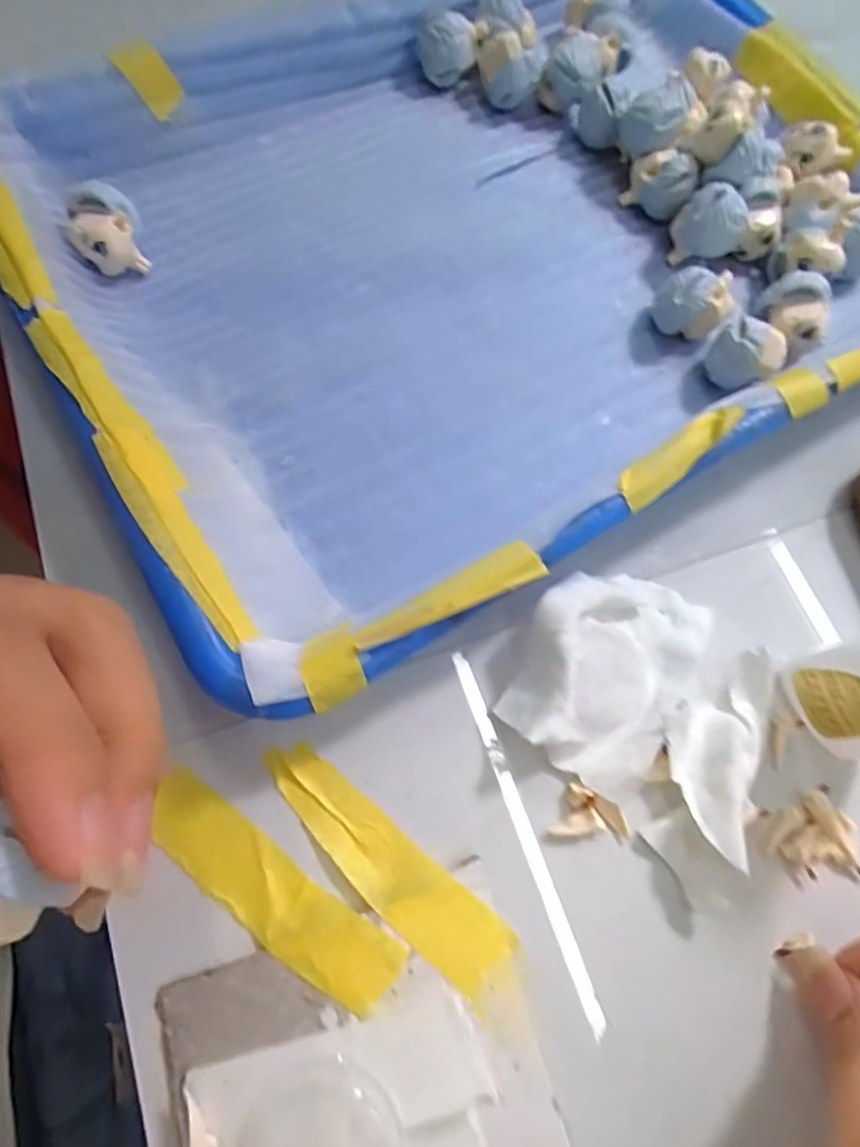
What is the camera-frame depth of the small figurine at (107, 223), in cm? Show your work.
Edge pixels: (107, 184), (107, 277)
Actual size across the line of sight ≈ 3.4 cm
Size in the image = 277 − 184 = 93 px
Focal length ≈ 590 px
Distance = focal length × actual size / size in the image = 590 × 3.4 / 93 = 21.6 cm
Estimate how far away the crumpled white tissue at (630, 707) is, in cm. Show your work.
Edge pixels: (522, 646), (749, 866)
Actual size across the line of sight ≈ 9.4 cm
Size in the image = √((749 − 522)² + (866 − 646)²) = 316 px
Distance = focal length × actual size / size in the image = 590 × 9.4 / 316 = 17.6 cm
